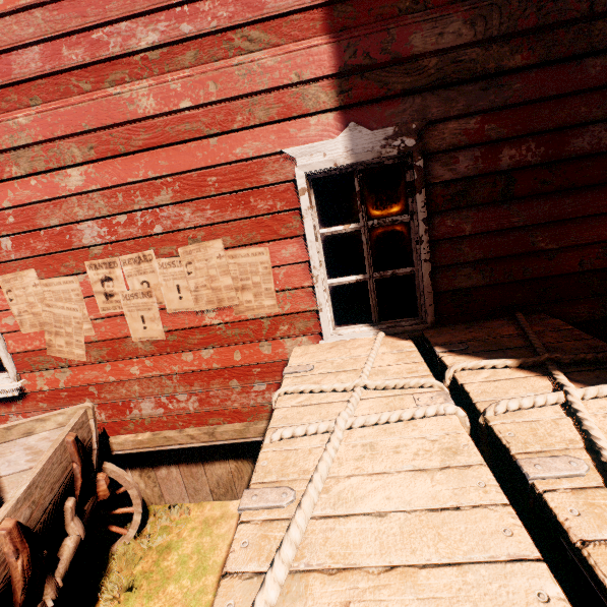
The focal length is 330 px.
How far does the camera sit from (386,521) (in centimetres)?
112

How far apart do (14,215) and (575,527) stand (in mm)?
4080

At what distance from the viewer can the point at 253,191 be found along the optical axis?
2.61 metres

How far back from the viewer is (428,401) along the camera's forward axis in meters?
1.72

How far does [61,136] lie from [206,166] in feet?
3.91

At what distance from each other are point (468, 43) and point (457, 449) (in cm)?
258

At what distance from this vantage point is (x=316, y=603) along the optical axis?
36.2 inches

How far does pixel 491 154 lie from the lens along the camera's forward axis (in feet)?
7.79

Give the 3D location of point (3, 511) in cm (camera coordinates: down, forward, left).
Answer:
(111, 175, 159)

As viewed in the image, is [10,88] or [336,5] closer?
[336,5]

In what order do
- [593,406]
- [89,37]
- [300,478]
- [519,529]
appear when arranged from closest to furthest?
[519,529] → [300,478] → [593,406] → [89,37]

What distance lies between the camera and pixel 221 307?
9.50 ft

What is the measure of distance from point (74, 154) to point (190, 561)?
3688 mm

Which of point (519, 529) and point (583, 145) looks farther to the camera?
point (583, 145)

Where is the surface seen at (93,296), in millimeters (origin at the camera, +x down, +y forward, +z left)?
(-63, 2982, 1904)

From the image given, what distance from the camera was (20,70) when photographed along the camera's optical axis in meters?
2.53

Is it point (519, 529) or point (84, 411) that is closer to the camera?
point (519, 529)

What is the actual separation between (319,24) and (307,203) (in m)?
1.20

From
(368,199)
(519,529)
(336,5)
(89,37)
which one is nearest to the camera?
(519,529)

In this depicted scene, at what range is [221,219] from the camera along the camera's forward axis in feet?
8.79

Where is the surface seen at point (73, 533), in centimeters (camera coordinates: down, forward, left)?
(165, 236, 165)

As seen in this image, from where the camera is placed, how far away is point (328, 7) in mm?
2244

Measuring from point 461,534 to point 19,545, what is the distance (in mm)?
2177
